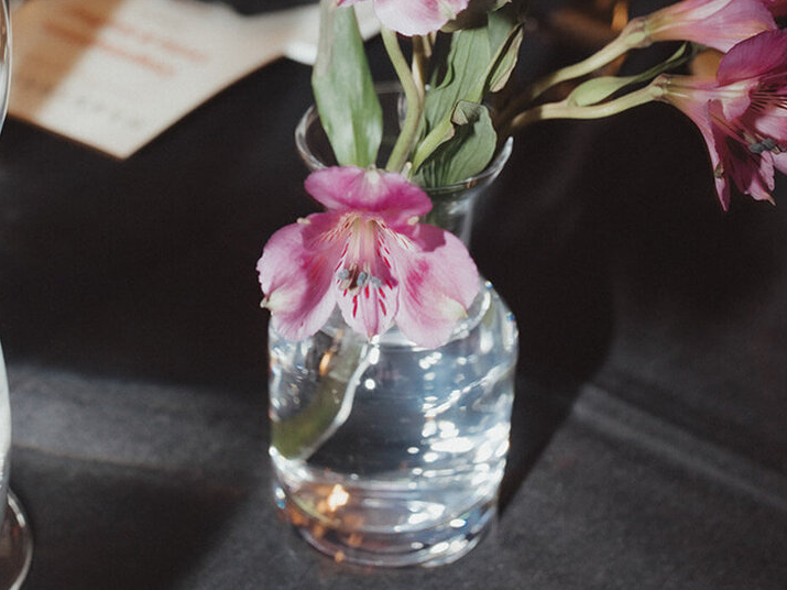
From the camera's point of view, is the clear glass bud vase at [395, 413] more than 30 centimeters away?
yes
Tell me by how much point [582, 174] is farther from the camera than point [604, 502]. I need it in cm. Number only.
10.2
From the camera, how far is point [157, 204] in cm? Number only.
76.6
Kindly provide the distance between the clear glass bud vase at [395, 413] and point [582, 174]. I need it in cm. Number only.
14.8
